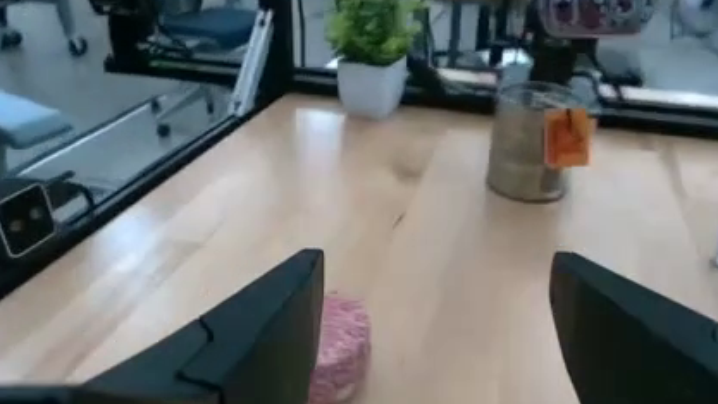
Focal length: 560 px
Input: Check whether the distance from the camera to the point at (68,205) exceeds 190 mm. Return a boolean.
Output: True
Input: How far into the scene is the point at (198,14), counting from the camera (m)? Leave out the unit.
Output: 2.69
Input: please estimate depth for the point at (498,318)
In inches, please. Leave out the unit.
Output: 14
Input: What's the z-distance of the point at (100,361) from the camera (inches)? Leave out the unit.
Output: 13
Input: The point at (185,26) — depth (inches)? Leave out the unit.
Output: 99
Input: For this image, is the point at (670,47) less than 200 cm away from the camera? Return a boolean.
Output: False
